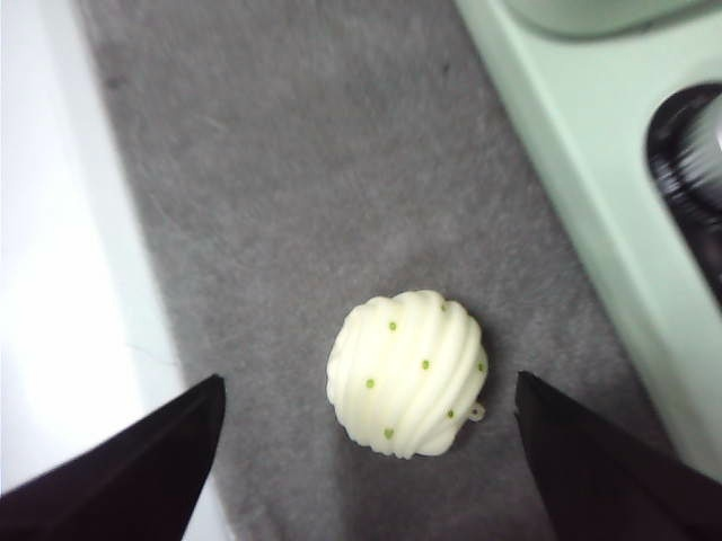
(1) Width of the swirled bun located at (408, 373) please. I need it in meters.
Solution: 0.053
(2) I need to know which is nearer the camera, the swirled bun located at (408, 373) or the table located at (295, 169).
Solution: swirled bun
